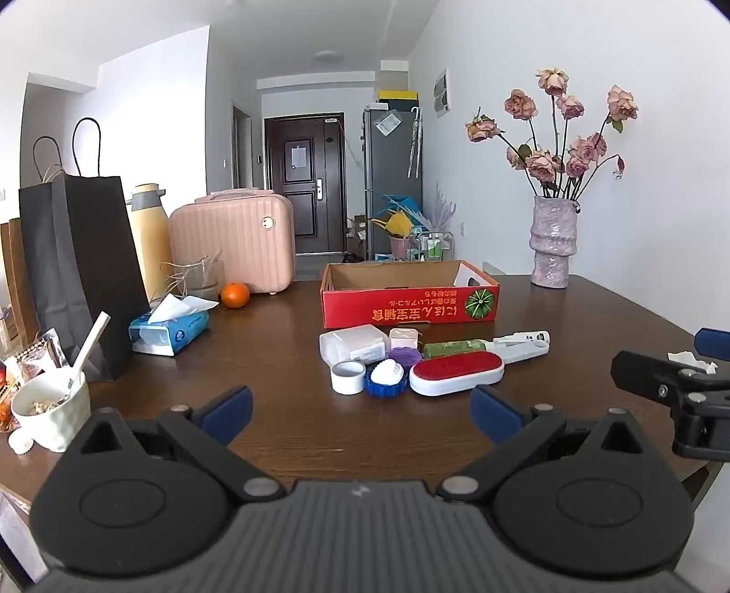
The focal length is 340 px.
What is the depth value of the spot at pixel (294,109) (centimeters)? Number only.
437.9
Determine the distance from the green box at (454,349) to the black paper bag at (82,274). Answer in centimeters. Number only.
55.8
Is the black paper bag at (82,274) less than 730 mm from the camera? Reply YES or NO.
YES.
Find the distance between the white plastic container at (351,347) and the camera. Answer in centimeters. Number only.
46.5
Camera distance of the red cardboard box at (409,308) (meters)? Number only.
0.607
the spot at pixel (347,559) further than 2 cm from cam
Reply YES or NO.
YES.
